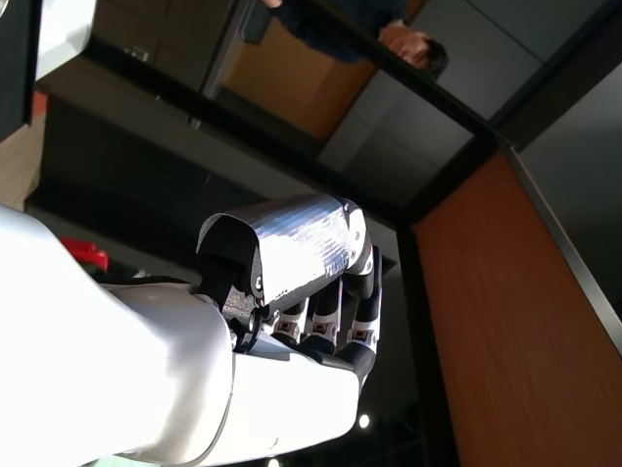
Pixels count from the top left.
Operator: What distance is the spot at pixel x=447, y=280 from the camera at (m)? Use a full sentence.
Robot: The image puts the spot at pixel x=447, y=280 at a depth of 0.748 meters.
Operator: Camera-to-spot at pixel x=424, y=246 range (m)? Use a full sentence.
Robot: From where the picture was taken, the spot at pixel x=424, y=246 is about 0.868 meters away.
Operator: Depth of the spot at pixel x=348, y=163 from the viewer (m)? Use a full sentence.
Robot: The spot at pixel x=348, y=163 is at a depth of 2.576 meters.
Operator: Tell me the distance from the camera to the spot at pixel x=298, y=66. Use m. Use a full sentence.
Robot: The image puts the spot at pixel x=298, y=66 at a depth of 2.307 meters.
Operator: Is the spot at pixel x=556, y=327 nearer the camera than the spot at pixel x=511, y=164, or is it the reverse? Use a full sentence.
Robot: Comparing the spot at pixel x=556, y=327 and the spot at pixel x=511, y=164, the smaller distance from the camera belongs to the spot at pixel x=556, y=327.
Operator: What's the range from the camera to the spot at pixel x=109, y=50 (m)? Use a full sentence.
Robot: The camera sees the spot at pixel x=109, y=50 at a depth of 0.726 meters.
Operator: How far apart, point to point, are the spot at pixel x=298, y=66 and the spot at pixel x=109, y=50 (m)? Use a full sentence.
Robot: The distance from the spot at pixel x=298, y=66 to the spot at pixel x=109, y=50 is 1.739 meters.
